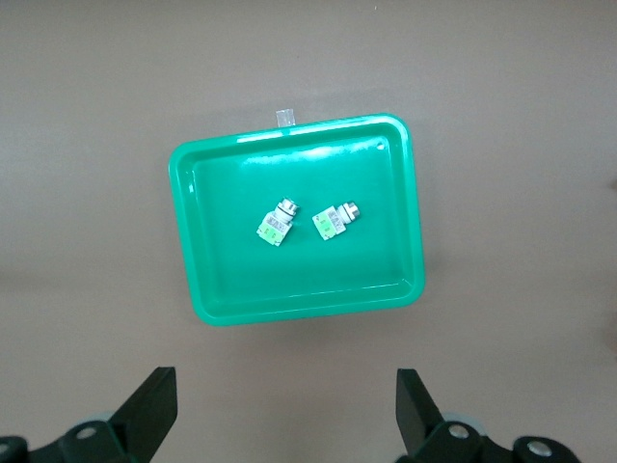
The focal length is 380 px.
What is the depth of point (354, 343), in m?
0.577
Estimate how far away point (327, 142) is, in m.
0.525
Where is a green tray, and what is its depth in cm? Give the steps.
Position in the image: (229, 178)
Edge pixels: (180, 236), (418, 206)
Span in the image = sqrt((418 - 180)^2 + (236 - 206)^2) = 240 px
Real span ≈ 33.0 cm
Depth = focal length * real span / span in the image = 380 * 33.0 / 240 = 52.2 cm
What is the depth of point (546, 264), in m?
0.539
